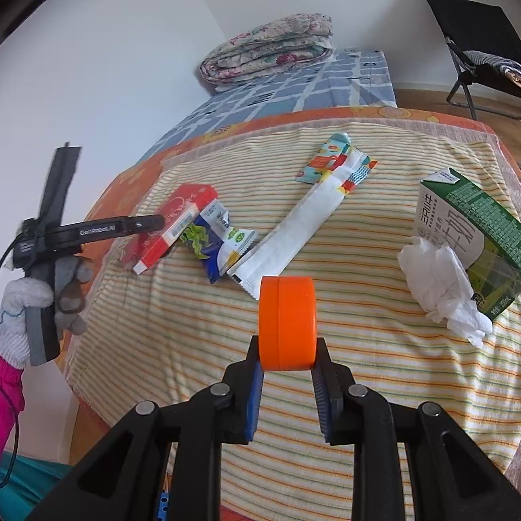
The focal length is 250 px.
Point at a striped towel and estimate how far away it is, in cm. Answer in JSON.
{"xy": [164, 333], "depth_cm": 22.7}
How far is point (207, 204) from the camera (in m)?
0.284
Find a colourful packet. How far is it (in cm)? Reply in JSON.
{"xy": [216, 243], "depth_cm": 24.0}
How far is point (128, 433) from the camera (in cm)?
5.2
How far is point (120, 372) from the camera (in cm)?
22.6
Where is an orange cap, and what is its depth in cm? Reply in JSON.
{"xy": [287, 324], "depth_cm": 9.6}
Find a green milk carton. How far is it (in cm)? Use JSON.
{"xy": [487, 237], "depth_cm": 11.2}
